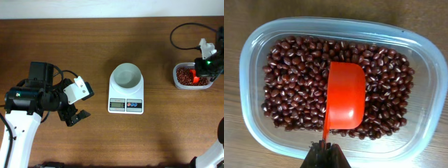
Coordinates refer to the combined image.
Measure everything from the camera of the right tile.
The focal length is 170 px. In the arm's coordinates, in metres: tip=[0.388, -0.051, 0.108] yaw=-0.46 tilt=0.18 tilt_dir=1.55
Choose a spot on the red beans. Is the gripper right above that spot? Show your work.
Red beans: pixel (294, 86)
Going straight down, the gripper lands at: (336, 94)
Gap right in the image ~ -0.037 m
Gap up in the image ~ 0.023 m
Image right, in the arm's axes = (cos(yaw), sin(yaw)) = (cos(-0.46), sin(-0.46)) = (0.896, -0.444)
Image up, in the arm's axes = (-sin(yaw), cos(yaw)) = (0.444, 0.896)
Move = gap right * image right + gap up * image up = -0.037 * (0.896, -0.444) + 0.023 * (0.444, 0.896) = (-0.023, 0.037) m
New position = tip + move = (0.388, -0.051) + (-0.023, 0.037) = (0.365, -0.014) m
Distance to move = sqrt((-0.023)**2 + 0.037**2) = 0.044 m
Lined up (within 0.02 m)? 0.044 >= 0.02, so no
